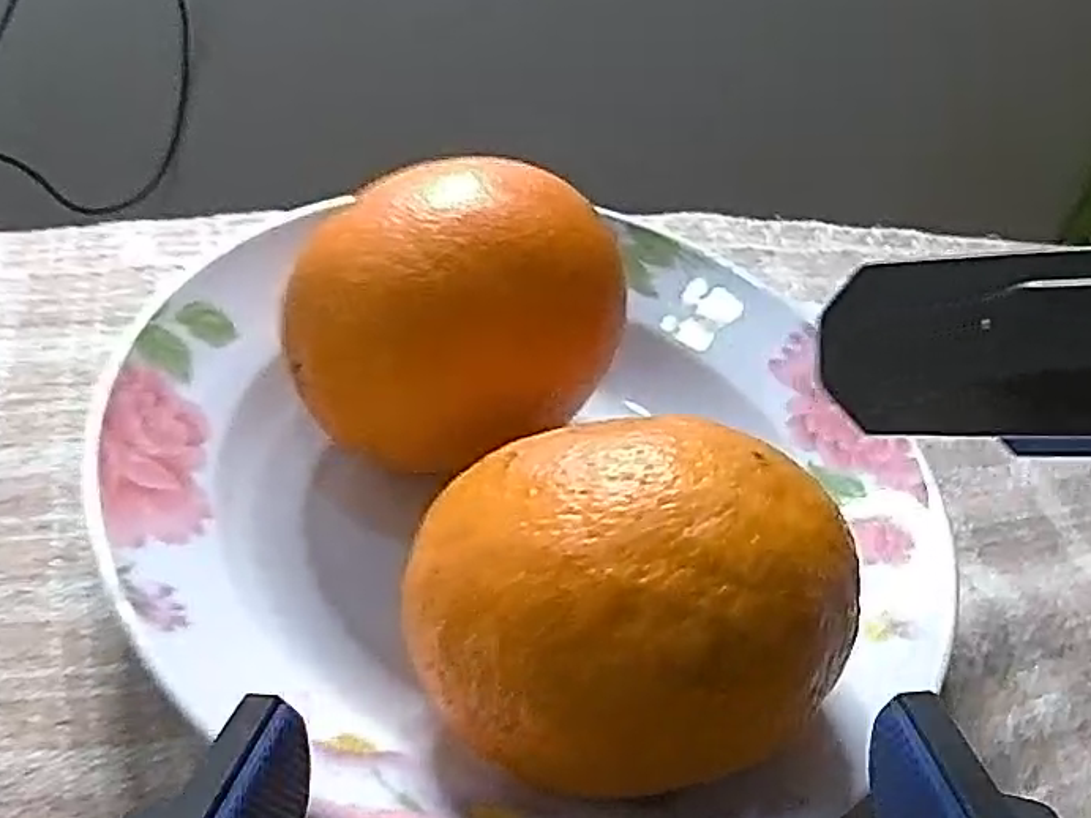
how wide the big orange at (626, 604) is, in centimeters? Approximately 6.8cm.
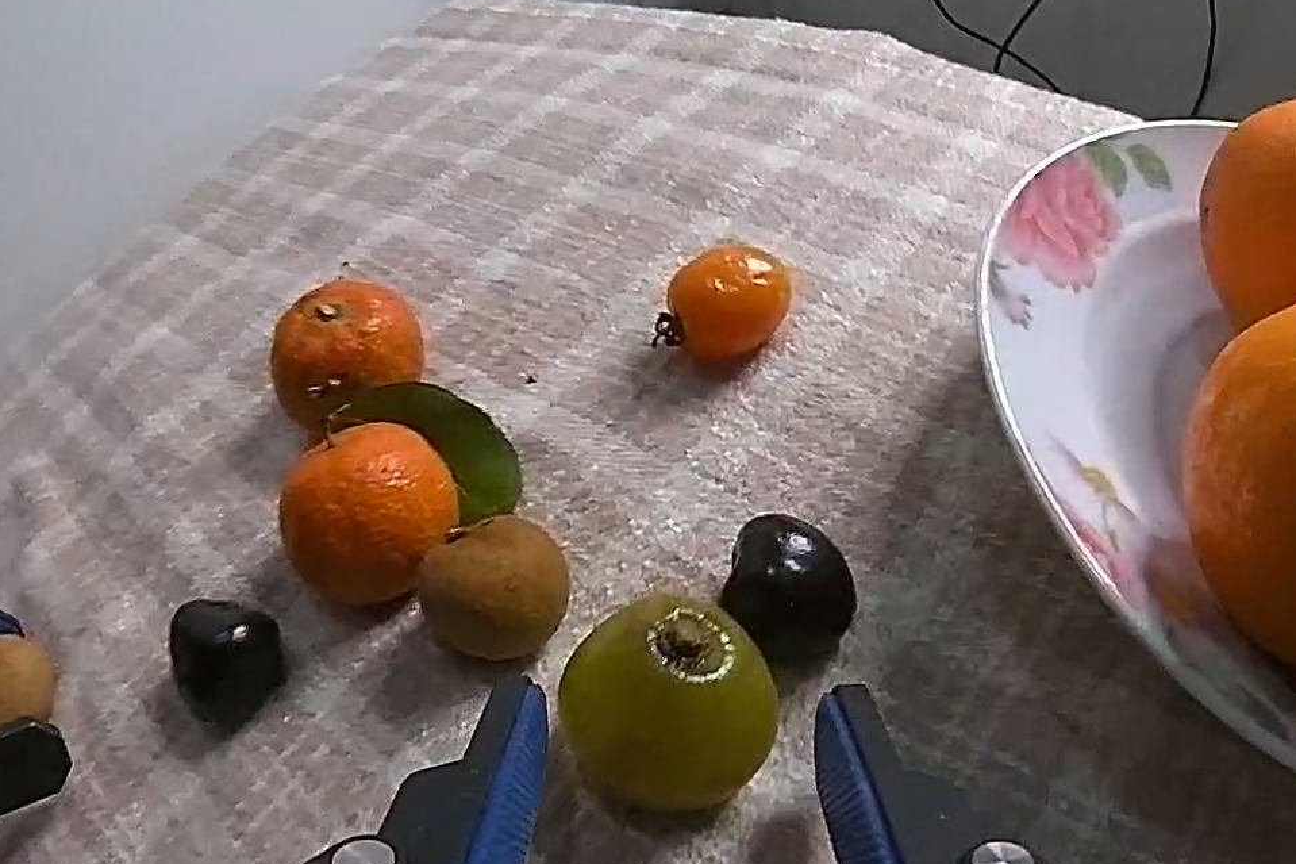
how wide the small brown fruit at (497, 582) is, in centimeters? Approximately 2.7cm.
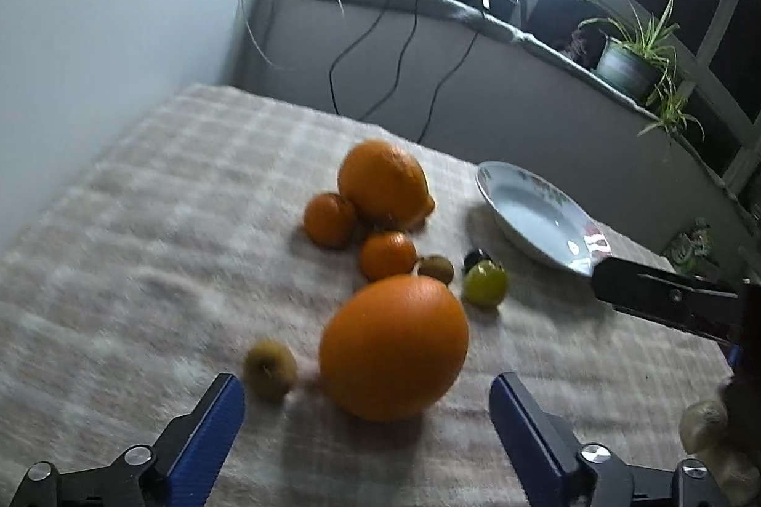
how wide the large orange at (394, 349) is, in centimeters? Approximately 7.4cm.
